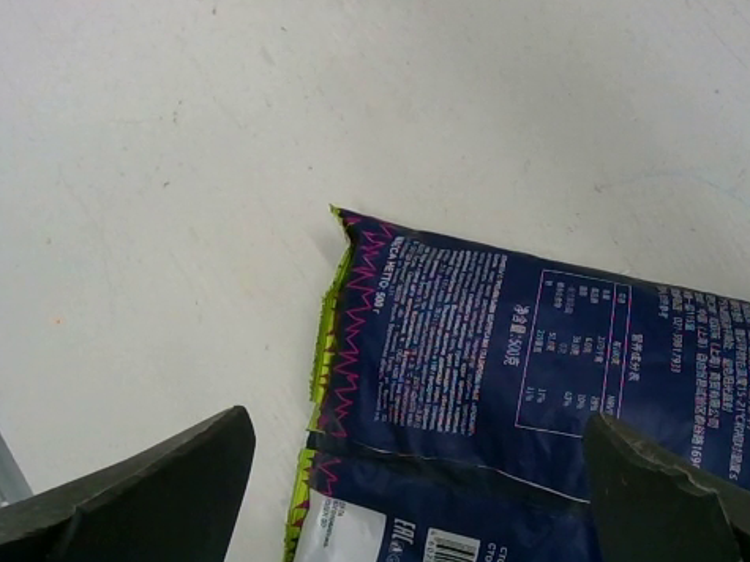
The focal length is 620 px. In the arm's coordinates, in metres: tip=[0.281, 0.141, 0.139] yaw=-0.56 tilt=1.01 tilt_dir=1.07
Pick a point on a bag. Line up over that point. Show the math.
Bag: at (465, 352)
Where the gripper would land: (443, 429)
Error right in the picture ≈ 0.007 m
Error up in the picture ≈ 0.028 m
Picture right, in the arm's axes = (cos(yaw), sin(yaw)) = (cos(-0.56), sin(-0.56)) = (0.847, -0.531)
Picture up, in the arm's axes = (-sin(yaw), cos(yaw)) = (0.531, 0.847)
Move = error right × picture right + error up × picture up = 0.007 × (0.847, -0.531) + 0.028 × (0.531, 0.847) = (0.021, 0.020) m
New position = tip + move = (0.281, 0.141) + (0.021, 0.020) = (0.302, 0.161) m
Distance to move = √(0.021² + 0.020²) = 0.029 m
Lined up before the move (within 0.02 m)? 0.029 ≥ 0.02, so no
